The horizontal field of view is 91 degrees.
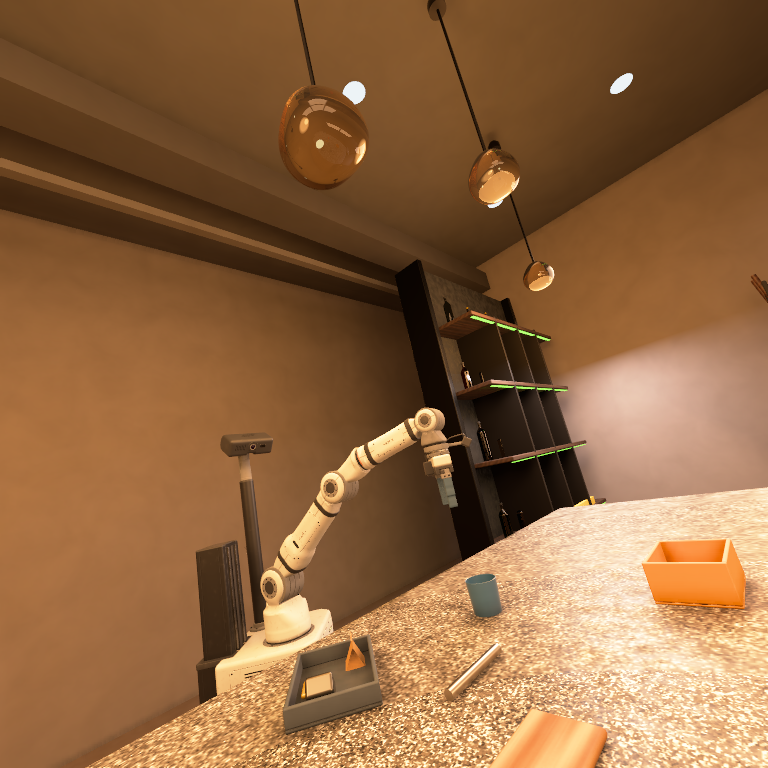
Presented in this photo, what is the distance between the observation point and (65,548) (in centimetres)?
256.0

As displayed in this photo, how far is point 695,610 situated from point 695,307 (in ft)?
12.925

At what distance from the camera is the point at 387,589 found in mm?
4277

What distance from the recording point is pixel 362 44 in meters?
2.336

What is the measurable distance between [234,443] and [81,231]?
10.393ft

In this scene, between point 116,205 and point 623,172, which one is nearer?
point 116,205

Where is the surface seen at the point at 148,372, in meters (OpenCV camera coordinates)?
(-2.047, -0.100, 3.271)

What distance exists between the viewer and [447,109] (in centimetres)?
287.8

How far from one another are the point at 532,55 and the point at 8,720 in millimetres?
5316

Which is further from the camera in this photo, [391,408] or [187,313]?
[391,408]

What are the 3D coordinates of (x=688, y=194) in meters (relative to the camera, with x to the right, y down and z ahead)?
(2.979, -1.854, 3.681)

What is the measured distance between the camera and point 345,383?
4844mm

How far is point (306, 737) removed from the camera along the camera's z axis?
1.913ft

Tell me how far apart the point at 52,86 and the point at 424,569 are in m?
5.294

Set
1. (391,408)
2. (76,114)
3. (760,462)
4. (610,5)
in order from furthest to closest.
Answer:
(391,408), (760,462), (610,5), (76,114)

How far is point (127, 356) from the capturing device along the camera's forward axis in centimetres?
319.7

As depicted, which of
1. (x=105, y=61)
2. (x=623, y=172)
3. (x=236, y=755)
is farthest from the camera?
(x=623, y=172)

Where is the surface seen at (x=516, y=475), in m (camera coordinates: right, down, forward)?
(1.111, 0.767, 3.153)

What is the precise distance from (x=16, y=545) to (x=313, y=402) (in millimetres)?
2637

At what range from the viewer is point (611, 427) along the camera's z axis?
160.35 inches

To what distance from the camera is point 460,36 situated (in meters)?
2.406

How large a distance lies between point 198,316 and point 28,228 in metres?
1.362

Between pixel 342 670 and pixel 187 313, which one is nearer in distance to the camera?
pixel 342 670
